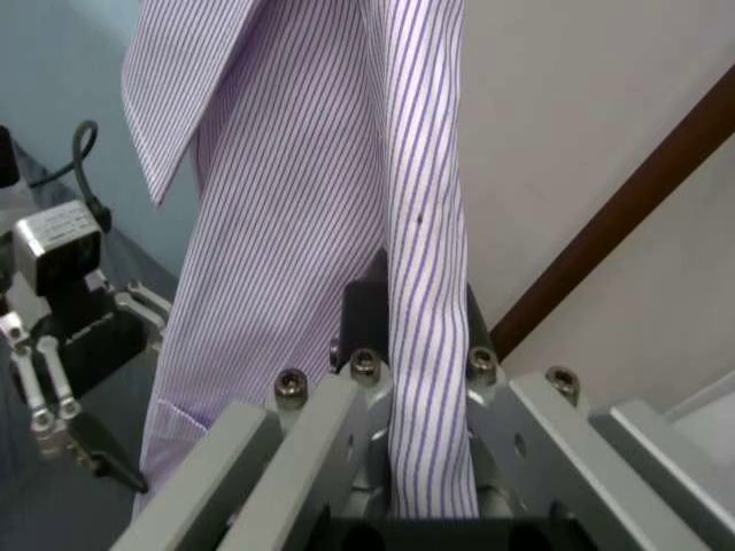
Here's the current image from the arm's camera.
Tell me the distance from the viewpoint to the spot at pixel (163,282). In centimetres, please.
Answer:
Roughly 87.1 centimetres
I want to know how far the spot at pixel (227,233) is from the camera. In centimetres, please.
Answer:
Roughly 17.3 centimetres
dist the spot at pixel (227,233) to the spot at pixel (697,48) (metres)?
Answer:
Roughly 0.643 metres
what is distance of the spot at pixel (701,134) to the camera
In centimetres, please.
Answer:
Roughly 49.4 centimetres
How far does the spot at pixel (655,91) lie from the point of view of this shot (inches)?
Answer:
Roughly 21.2 inches
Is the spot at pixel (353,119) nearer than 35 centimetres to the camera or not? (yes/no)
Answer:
Yes
